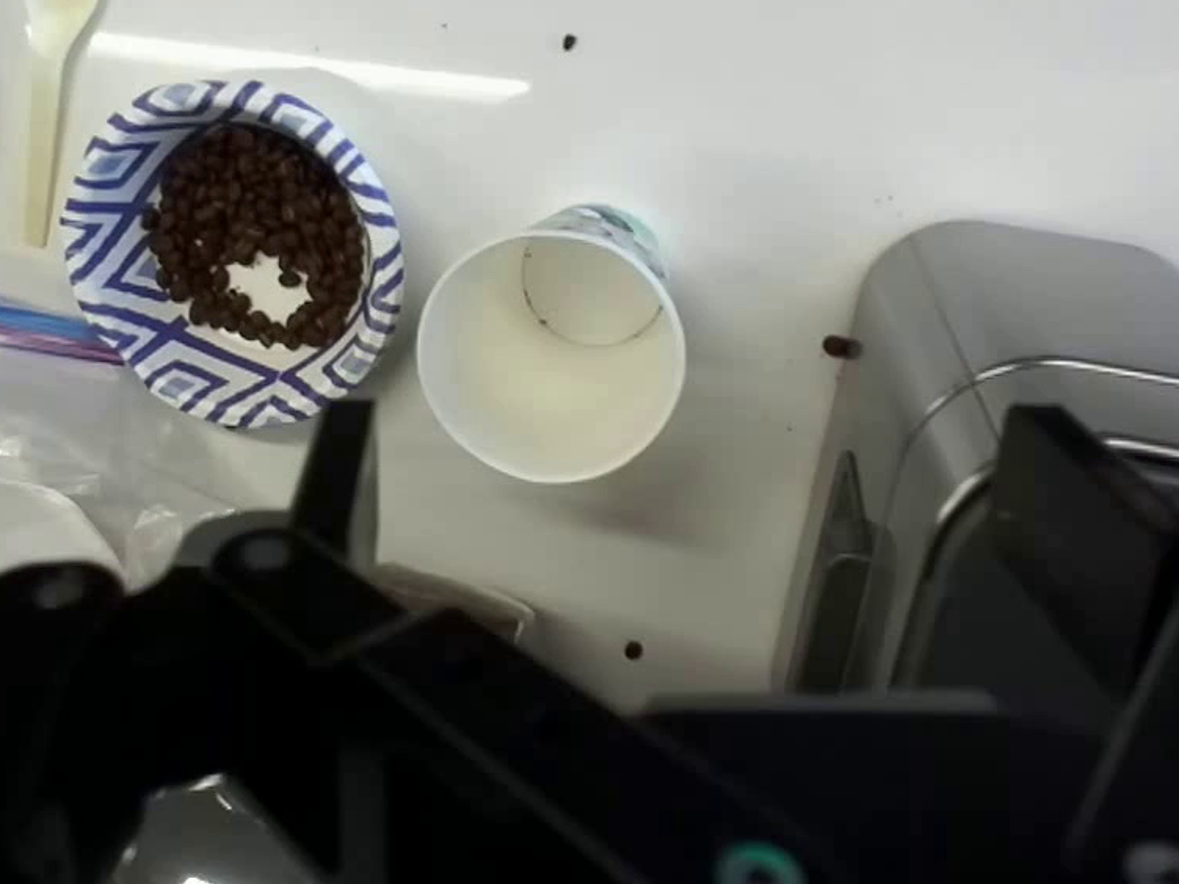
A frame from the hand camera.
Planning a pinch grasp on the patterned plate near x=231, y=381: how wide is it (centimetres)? 15.0
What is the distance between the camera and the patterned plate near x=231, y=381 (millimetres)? 515
